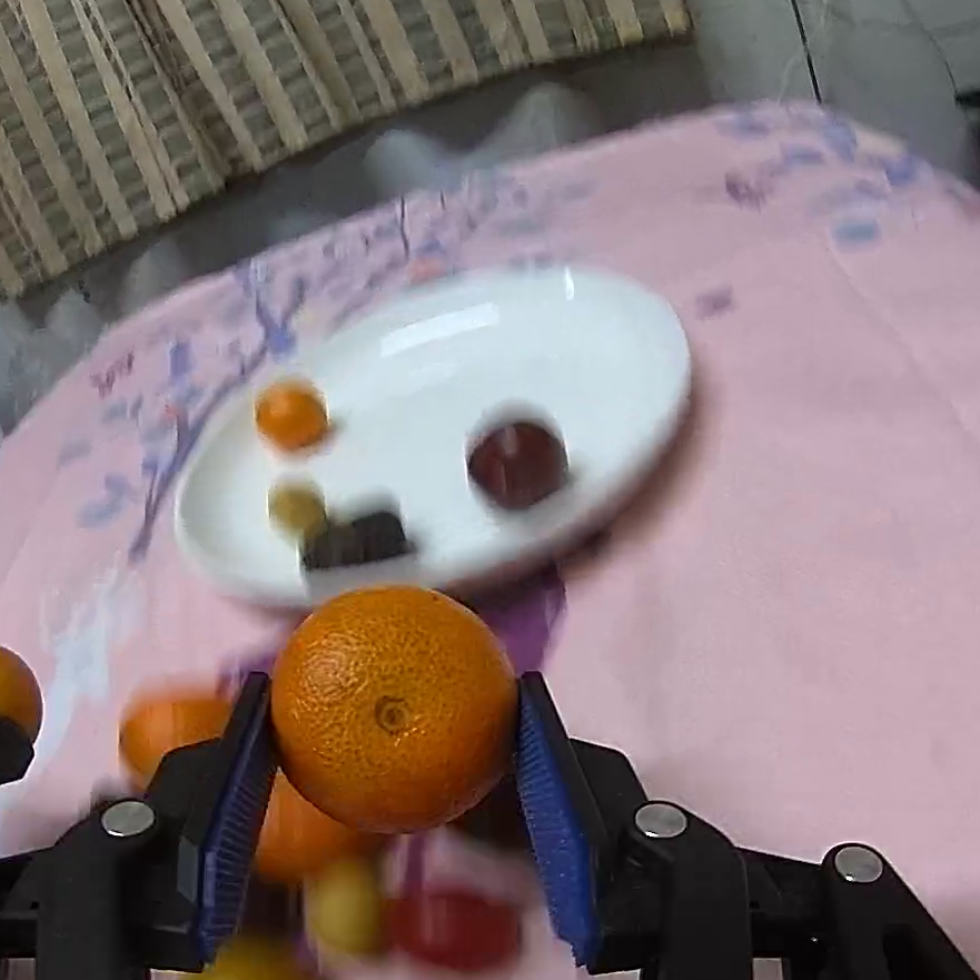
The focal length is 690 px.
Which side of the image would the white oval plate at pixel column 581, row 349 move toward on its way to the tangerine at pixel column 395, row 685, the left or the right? left
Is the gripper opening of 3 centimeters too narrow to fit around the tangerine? yes
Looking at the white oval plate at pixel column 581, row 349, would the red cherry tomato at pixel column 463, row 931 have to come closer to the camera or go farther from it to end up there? farther
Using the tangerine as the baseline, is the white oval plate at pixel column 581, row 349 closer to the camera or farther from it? farther
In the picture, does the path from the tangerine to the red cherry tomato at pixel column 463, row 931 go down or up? down
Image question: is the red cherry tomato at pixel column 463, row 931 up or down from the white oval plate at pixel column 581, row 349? down
